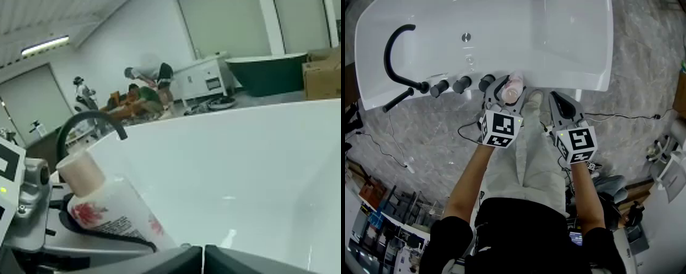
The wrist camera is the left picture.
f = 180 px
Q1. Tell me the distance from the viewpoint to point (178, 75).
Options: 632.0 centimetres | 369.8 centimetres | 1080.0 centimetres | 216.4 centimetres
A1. 369.8 centimetres

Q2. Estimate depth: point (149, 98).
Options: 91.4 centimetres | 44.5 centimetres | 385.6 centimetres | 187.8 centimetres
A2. 385.6 centimetres

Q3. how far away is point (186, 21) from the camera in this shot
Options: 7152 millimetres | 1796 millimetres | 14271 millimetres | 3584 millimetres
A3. 3584 millimetres

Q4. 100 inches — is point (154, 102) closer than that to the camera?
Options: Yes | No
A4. No

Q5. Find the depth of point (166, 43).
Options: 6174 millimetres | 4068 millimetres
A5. 4068 millimetres

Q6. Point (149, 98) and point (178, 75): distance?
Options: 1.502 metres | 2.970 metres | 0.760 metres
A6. 0.760 metres

